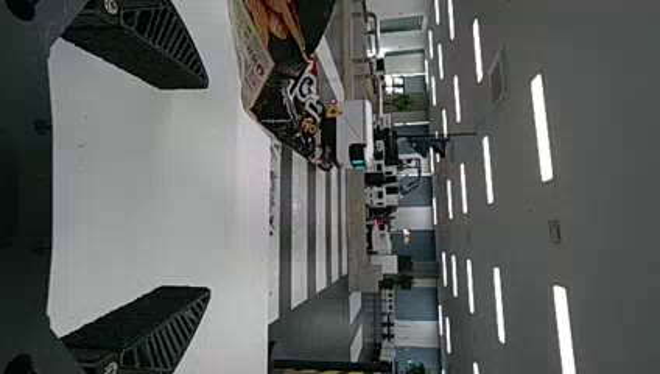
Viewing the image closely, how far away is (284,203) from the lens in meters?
2.976

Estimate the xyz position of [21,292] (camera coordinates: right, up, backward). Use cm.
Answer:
(-9.1, -3.1, -9.8)

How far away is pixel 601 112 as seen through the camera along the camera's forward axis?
2.830 meters

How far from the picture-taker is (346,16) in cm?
708.6

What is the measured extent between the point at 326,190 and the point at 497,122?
3202 mm

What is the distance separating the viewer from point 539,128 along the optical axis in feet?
13.043

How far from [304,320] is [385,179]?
6430 mm

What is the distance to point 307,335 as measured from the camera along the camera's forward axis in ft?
11.546

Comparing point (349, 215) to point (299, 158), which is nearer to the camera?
point (299, 158)

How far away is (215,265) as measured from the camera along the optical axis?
439mm

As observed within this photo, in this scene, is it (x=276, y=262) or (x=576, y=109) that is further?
(x=576, y=109)

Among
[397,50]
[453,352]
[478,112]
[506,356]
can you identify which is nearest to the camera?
[506,356]

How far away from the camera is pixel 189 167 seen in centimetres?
39.3

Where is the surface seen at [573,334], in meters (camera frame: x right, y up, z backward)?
(2.392, -1.493, -3.362)

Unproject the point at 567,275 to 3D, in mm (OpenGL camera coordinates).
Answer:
(2408, -929, -3477)

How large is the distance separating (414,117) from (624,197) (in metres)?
9.635

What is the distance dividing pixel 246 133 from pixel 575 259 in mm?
3817

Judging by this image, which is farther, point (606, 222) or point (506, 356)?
point (506, 356)

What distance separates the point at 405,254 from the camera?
42.181 feet

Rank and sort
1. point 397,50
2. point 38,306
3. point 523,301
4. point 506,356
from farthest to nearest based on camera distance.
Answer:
point 397,50 → point 506,356 → point 523,301 → point 38,306

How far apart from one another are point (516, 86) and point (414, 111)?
23.664 ft

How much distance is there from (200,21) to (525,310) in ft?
17.824

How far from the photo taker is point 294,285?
3.185 metres
